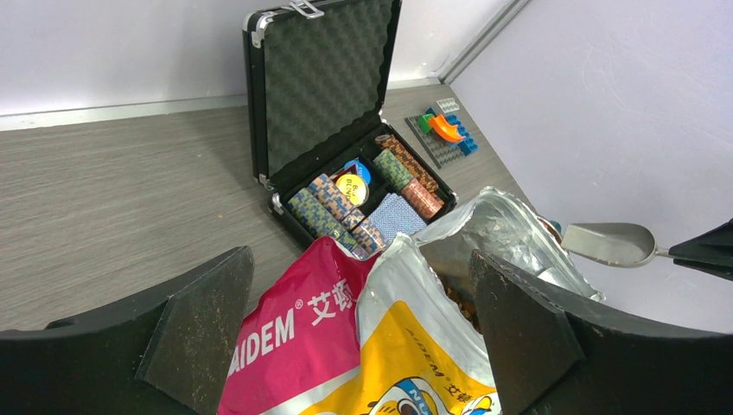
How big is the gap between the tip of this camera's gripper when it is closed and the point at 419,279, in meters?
0.065

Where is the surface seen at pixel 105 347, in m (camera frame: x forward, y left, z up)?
(0.065, 0.046, -0.025)

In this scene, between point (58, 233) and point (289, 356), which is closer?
point (289, 356)

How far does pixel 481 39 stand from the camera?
88.4 cm

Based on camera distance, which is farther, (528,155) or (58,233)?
(528,155)

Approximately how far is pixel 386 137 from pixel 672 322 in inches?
29.15

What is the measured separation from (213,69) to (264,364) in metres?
0.413

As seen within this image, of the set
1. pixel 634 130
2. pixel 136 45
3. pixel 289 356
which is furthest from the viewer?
pixel 634 130

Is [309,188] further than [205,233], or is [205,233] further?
[309,188]

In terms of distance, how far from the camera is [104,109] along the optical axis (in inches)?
18.00

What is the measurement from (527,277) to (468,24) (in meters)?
0.850

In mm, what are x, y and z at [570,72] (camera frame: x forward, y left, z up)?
(794, -437, 292)

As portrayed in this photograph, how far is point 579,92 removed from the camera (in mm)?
793

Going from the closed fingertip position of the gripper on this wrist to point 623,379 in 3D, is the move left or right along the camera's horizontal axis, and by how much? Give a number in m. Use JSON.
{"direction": "right", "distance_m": 0.046}

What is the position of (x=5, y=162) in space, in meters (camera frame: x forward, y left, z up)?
(0.378, 0.369, 0.046)

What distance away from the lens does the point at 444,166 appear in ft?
2.561

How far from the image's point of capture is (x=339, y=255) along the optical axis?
272mm

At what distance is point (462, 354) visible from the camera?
19.7 centimetres

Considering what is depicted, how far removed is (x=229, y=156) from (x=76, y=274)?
22.9cm

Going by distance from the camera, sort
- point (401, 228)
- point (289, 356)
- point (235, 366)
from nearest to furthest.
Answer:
point (289, 356)
point (235, 366)
point (401, 228)

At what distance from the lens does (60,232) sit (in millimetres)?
374

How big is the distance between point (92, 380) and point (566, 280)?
0.348 meters

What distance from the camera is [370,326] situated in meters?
0.231

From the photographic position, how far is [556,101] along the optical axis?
82.8cm

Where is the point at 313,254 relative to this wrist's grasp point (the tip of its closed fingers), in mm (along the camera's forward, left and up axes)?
(134, 37, -17)

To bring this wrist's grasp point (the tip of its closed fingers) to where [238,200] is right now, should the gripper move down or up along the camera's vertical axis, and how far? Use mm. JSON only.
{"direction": "up", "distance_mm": 29}

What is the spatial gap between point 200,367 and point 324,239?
16.9 centimetres
